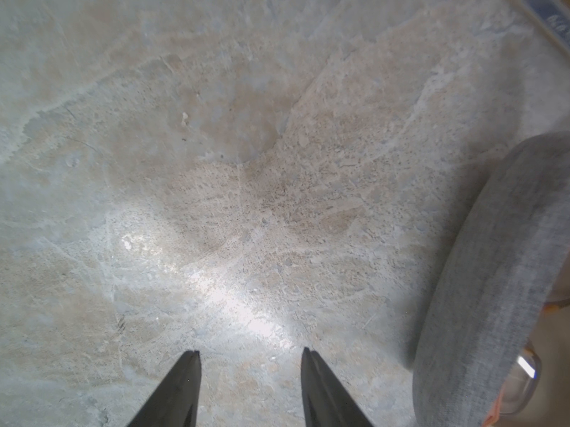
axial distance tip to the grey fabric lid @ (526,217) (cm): 4
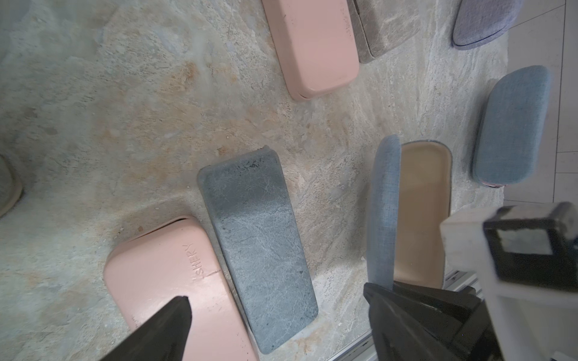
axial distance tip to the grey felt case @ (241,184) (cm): 8
